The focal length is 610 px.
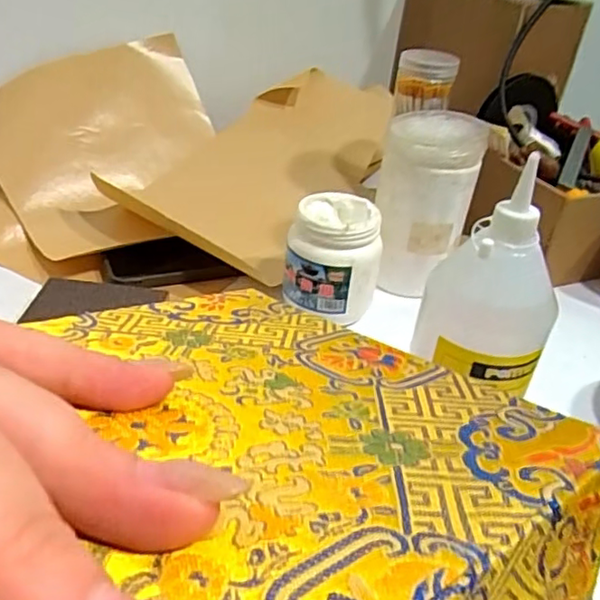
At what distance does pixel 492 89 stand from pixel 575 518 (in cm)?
60.5

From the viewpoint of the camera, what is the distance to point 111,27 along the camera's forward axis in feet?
2.089

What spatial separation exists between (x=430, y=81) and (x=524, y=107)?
153 mm

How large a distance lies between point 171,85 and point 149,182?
12.2cm

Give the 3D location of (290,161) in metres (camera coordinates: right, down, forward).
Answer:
(-0.011, -0.157, 0.694)

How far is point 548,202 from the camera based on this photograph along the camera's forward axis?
0.555 meters

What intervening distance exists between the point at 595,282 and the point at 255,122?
40.2 cm

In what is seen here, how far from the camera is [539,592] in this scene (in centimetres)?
11.9

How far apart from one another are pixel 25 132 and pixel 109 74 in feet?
0.353

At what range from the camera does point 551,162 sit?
0.605 metres

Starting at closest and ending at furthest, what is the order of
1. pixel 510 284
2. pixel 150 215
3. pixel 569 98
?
1. pixel 510 284
2. pixel 150 215
3. pixel 569 98

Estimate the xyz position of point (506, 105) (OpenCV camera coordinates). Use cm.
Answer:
(21.6, -20.4, 64.0)

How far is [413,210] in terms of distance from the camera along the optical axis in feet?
1.699

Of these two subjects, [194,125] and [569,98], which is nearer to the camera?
[194,125]

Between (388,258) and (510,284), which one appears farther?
(388,258)

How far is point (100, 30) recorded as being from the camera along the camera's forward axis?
63.8 cm

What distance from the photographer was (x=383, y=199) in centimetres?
52.8

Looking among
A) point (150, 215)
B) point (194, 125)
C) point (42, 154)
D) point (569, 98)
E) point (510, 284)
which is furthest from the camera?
point (569, 98)

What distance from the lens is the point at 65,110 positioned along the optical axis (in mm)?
622

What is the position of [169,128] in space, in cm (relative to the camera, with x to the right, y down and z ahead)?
(-14.3, -18.7, 66.9)

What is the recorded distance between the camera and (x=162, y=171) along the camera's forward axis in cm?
65.9

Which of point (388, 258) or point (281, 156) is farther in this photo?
point (281, 156)

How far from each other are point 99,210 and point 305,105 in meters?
0.274
